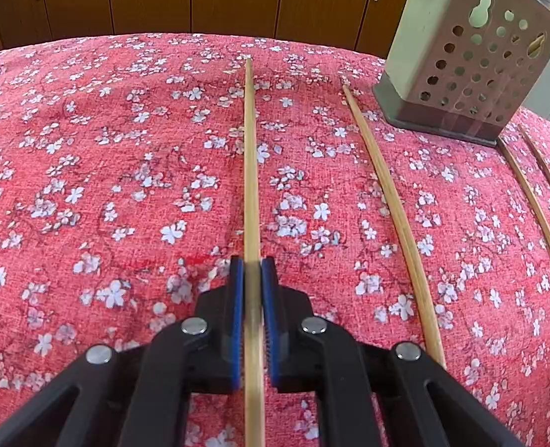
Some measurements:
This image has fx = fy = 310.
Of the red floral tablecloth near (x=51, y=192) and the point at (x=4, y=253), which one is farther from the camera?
The red floral tablecloth near (x=51, y=192)
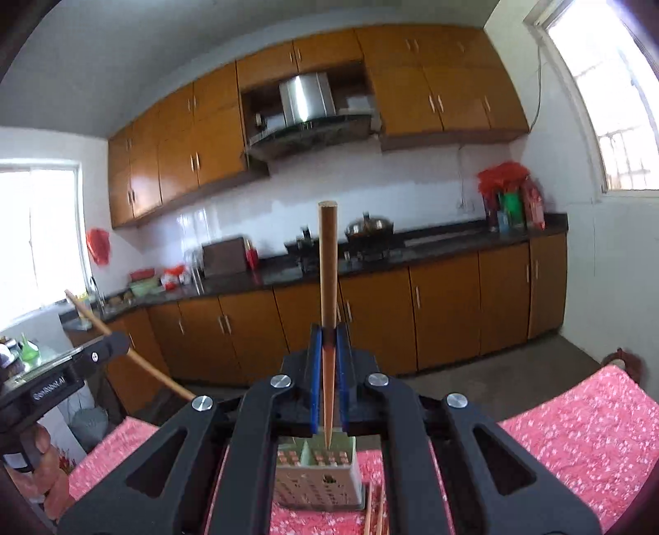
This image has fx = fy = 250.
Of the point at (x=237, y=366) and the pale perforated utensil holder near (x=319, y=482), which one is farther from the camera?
The point at (x=237, y=366)
